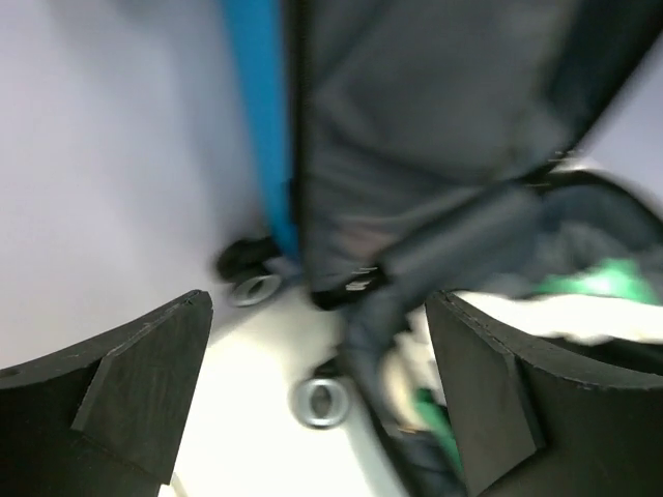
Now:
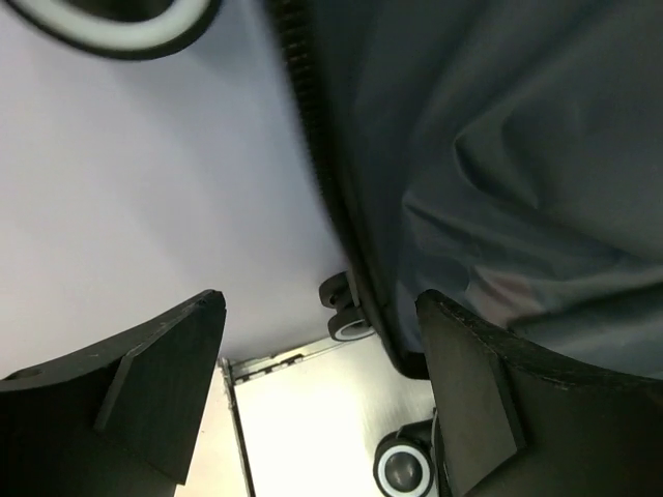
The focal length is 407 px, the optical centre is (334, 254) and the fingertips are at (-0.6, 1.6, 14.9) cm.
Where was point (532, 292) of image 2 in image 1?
[385, 227]
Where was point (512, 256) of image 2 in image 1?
[369, 200]
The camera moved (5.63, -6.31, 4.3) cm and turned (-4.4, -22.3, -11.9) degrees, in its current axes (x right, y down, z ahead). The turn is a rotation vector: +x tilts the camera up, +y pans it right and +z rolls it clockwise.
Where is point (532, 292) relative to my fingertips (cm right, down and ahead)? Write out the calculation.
Same point in image 1: (385, 227)
Lens distortion: small
With the camera's turn undone = (385, 227) rotated by (4.4, 22.3, 11.9) degrees = (573, 220)
Disparity in y = 220 - 292 = -72 px
Pixels from centre = 220 - 254 = -34 px
Depth = (focal length * move down - pixels from centre * move ahead) / disparity = (407 * (-6.31) - (-34) * 4.3) / (-72) = (-2568.17 - (-146.2)) / (-72) = -2421.97 / (-72) = 33.6 cm
Right of the camera ≈ 16.6 cm
Down from the camera ≈ 3.2 cm
From the fingertips = (right, down, depth) - fingertips = (16.6, 3.2, 33.6) - (-0.6, 1.6, 14.9) = (17.2, 1.6, 18.7) cm
Between the fingers? no
